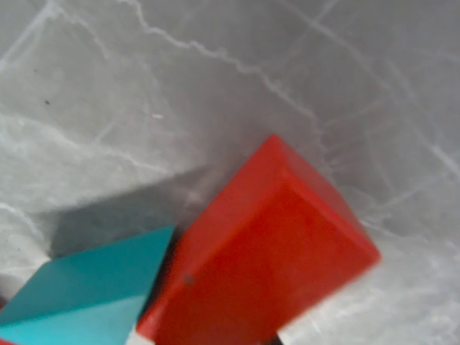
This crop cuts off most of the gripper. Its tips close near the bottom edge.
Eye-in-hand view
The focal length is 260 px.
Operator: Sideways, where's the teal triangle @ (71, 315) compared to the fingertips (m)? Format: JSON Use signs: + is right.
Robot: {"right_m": -0.038}
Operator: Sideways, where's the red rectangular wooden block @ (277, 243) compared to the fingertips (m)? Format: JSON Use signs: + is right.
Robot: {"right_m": 0.015}
